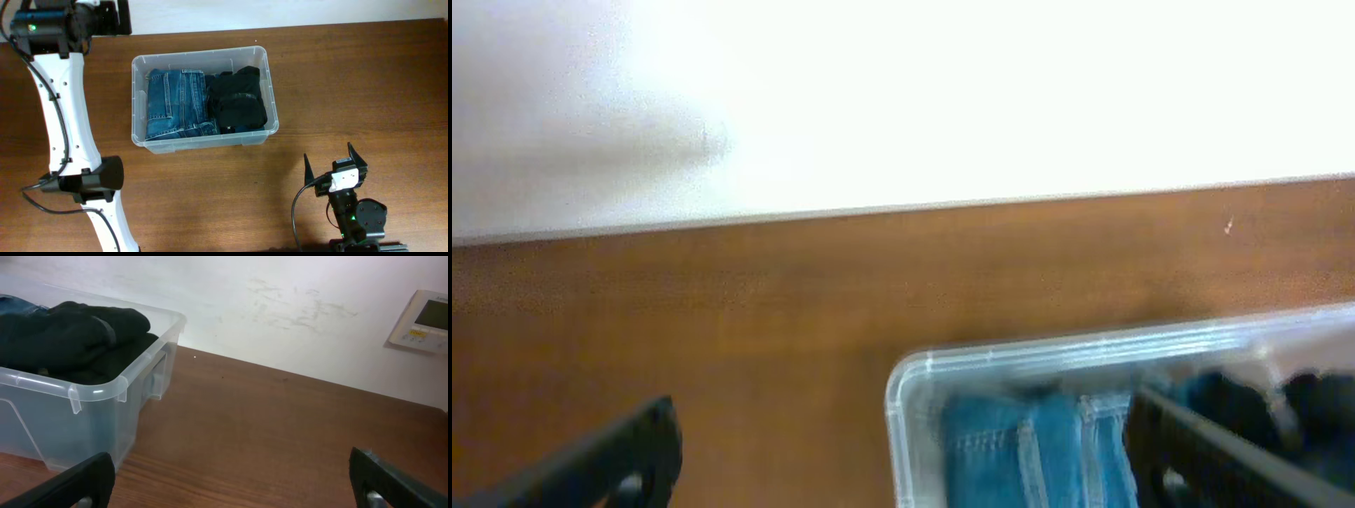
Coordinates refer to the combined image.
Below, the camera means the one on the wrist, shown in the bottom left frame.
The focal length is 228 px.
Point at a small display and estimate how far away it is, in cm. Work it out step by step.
Location: (423, 322)
Endpoints: (431, 326), (436, 301)
Size in pixels = √((436 − 431)² + (326 − 301)²) = 25 px
True size ≈ 5.4 cm
Distance from the camera = focal length × true size / size in pixels = 228 × 5.4 / 25 = 49.2 cm
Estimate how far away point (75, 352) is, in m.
0.23
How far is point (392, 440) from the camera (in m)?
0.45
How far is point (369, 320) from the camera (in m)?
0.53
